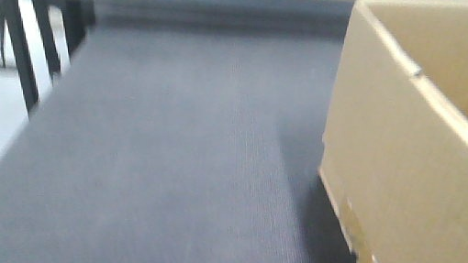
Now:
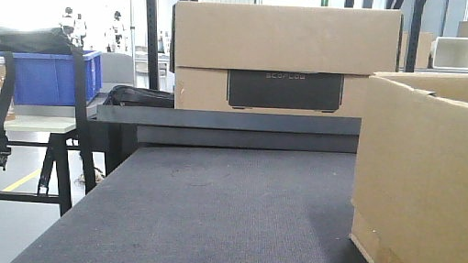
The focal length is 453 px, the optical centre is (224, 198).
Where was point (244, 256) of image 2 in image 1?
[210, 198]
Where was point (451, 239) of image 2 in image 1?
[410, 242]
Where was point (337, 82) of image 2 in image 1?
out of view
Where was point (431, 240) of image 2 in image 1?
[392, 230]
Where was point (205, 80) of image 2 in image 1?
out of view
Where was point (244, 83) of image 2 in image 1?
out of view
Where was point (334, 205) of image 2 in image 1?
[307, 122]
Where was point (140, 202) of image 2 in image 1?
[101, 116]
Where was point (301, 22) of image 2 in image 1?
out of view
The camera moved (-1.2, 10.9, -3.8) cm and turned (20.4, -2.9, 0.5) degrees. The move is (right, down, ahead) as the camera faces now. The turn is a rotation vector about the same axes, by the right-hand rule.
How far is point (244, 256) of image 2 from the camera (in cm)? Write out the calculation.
Match in image 1: (210, 198)
Lens distortion: small
Without the rotation = (210, 198) rotated by (-20.4, 2.9, -0.5) degrees = (234, 367)
Shift in y = 367 - 256 = 111 px
Pixels from centre = 367 - 198 = 169 px
Depth = (focal length * move down - pixels from centre * move ahead) / shift = (453 * 10.9 - 169 * (-3.8)) / 111 = (4937.7 - (-642.2)) / 111 = 5579.9 / 111 = 50.3 cm
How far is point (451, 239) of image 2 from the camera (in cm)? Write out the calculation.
Match in image 1: (410, 242)
Lens distortion: small
Without the rotation = (410, 242) rotated by (-20.4, 2.9, -0.5) degrees = (461, 420)
Shift in y = 420 - 239 = 181 px
Pixels from centre = 420 - 198 = 222 px
Depth = (focal length * move down - pixels from centre * move ahead) / shift = (453 * 10.9 - 222 * (-3.8)) / 181 = (4937.7 - (-843.6)) / 181 = 5781.3 / 181 = 31.9 cm
